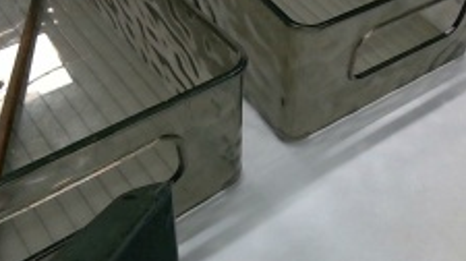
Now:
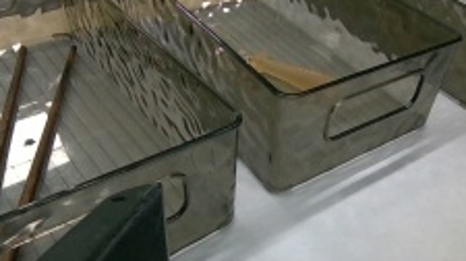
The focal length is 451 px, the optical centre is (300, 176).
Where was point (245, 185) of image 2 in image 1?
[253, 133]
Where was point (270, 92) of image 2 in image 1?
[282, 22]
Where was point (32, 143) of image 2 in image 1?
[0, 87]
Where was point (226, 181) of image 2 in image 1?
[231, 134]
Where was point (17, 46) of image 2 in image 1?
out of view
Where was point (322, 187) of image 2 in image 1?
[343, 134]
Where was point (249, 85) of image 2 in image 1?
[256, 12]
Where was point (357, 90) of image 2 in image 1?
[390, 15]
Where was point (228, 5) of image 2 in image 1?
out of view
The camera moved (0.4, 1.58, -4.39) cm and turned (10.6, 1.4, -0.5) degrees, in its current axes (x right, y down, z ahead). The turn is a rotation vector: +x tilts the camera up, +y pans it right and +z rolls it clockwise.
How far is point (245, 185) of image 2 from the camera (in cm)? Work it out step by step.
Match in image 1: (253, 133)
Lens distortion: small
With the camera's turn undone = (253, 133) rotated by (-10.6, -1.4, 0.5) degrees = (242, 216)
Disparity in y = 216 - 185 = 31 px
Pixels from centre = 216 - 176 = 40 px
Depth = (focal length * move down - pixels from centre * move ahead) / disparity = (451 * 1.58 - 40 * (-4.39)) / 31 = (712.58 - (-175.6)) / 31 = 888.18 / 31 = 28.7 cm
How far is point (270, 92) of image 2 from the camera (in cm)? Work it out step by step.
Match in image 1: (282, 22)
Lens distortion: small
With the camera's turn undone = (282, 22) rotated by (-10.6, -1.4, 0.5) degrees = (273, 110)
Disparity in y = 110 - 92 = 18 px
Pixels from centre = 110 - 176 = -66 px
Depth = (focal length * move down - pixels from centre * move ahead) / disparity = (451 * 1.58 - (-66) * (-4.39)) / 18 = (712.58 - 289.74) / 18 = 422.84 / 18 = 23.5 cm
